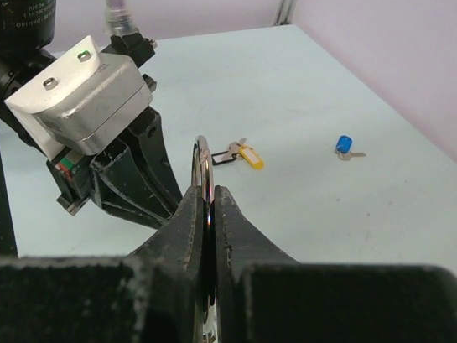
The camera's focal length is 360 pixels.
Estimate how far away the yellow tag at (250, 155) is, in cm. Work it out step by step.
True size ≈ 4.8 cm
Endpoints: (241, 146), (262, 167)
Apparent size = √((262 - 241)² + (167 - 146)²) = 30 px
Distance = focal length · true size / apparent size = 360 · 4.8 / 30 = 57.6 cm
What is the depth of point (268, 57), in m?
0.79
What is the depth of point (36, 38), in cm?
21.0
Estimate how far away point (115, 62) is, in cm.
15.3
